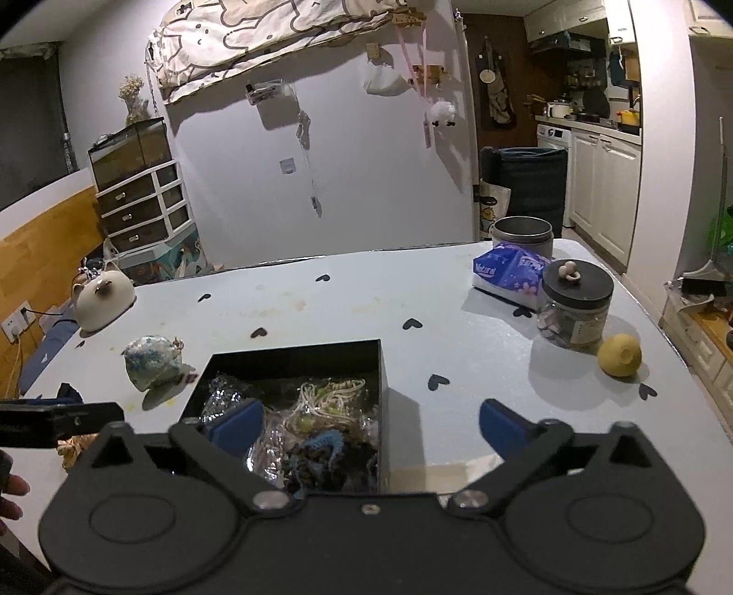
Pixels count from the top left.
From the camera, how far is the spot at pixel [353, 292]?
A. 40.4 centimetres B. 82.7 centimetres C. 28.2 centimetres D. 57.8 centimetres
D
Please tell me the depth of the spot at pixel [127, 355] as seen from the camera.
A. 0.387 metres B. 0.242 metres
A
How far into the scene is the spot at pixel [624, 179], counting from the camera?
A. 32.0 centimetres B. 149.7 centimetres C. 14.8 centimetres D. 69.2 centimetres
B
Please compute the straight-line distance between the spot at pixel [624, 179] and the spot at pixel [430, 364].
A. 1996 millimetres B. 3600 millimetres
A
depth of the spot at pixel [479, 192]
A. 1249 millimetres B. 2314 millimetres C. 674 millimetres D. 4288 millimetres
A
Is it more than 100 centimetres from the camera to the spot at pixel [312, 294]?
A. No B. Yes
A
